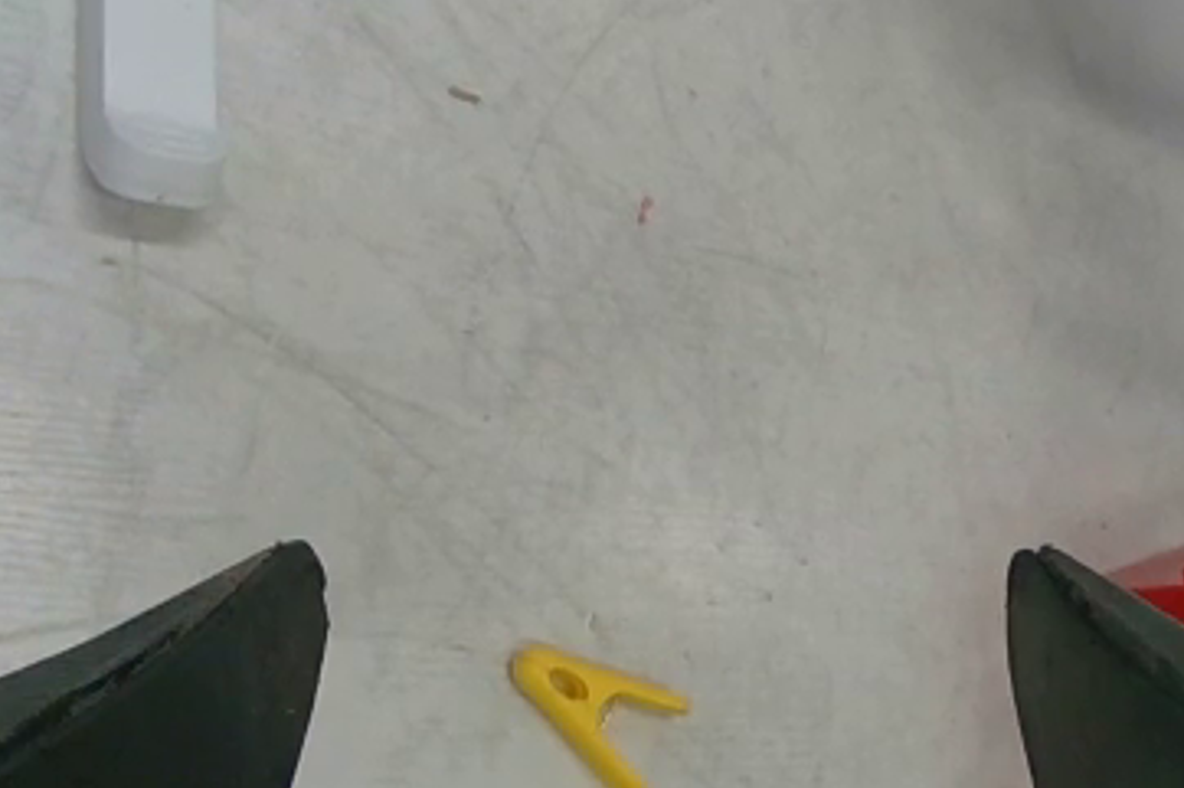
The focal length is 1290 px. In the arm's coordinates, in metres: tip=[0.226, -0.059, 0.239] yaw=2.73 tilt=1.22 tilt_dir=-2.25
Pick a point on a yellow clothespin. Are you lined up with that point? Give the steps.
Yellow clothespin: at (570, 688)
Going straight down, the gripper lands at: (176, 655)
Offset right in the image ~ 0.113 m
Offset up in the image ~ -0.004 m
Image right, in the arm's axes = (cos(yaw), sin(yaw)) = (cos(2.73), sin(2.73)) = (-0.916, 0.400)
Image up, in the arm's axes = (-sin(yaw), cos(yaw)) = (-0.400, -0.916)
Move = offset right * image right + offset up * image up = 0.113 * (-0.916, 0.400) + (-0.004) * (-0.400, -0.916) = (-0.102, 0.049) m
Goal = tip + move = (0.226, -0.059) + (-0.102, 0.049) = (0.124, -0.010) m
Distance to move = sqrt((-0.102)**2 + 0.049**2) = 0.113 m
Lined up (within 0.02 m)? 0.113 >= 0.02, so no
